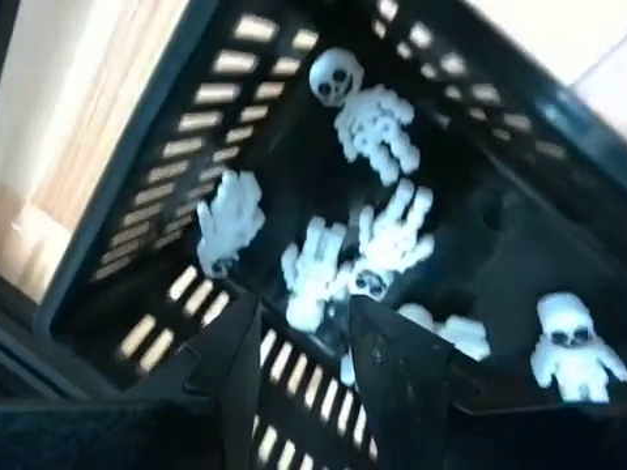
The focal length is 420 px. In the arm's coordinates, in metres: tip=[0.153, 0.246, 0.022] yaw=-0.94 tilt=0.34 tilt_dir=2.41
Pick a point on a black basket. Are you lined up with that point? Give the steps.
Black basket: at (555, 219)
Spot straight below the gripper: (321, 281)
Error right in the image ≈ 0.057 m
Error up in the image ≈ 0.023 m
Image right, in the arm's axes = (cos(yaw), sin(yaw)) = (cos(-0.94), sin(-0.94)) = (0.590, -0.808)
Image up, in the arm's axes = (-sin(yaw), cos(yaw)) = (0.808, 0.590)
Move = error right × image right + error up × image up = 0.057 × (0.590, -0.808) + 0.023 × (0.808, 0.590) = (0.052, -0.032) m
Goal = tip + move = (0.153, 0.246) + (0.052, -0.032) = (0.205, 0.214) m
Length of the move = √(0.052² + (-0.032)²) = 0.061 m
Lined up (within 0.02 m)? 0.061 ≥ 0.02, so no
